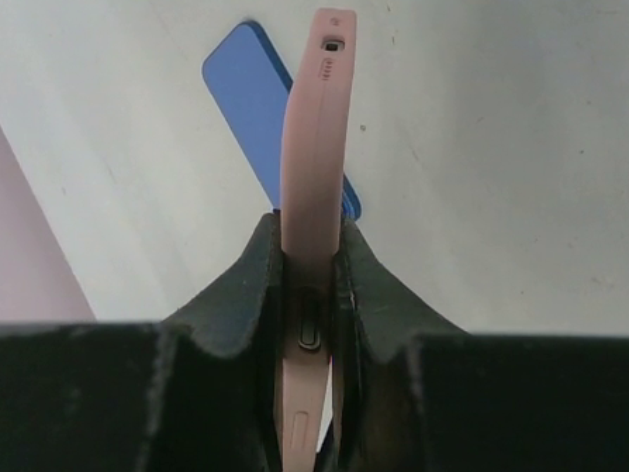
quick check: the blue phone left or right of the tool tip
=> Left.
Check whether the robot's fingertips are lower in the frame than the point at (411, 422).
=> No.
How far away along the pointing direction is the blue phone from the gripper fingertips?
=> Approx. 7.6 inches.
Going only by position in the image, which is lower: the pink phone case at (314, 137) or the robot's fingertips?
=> The robot's fingertips.
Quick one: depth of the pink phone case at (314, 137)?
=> Approx. 4.2 inches.
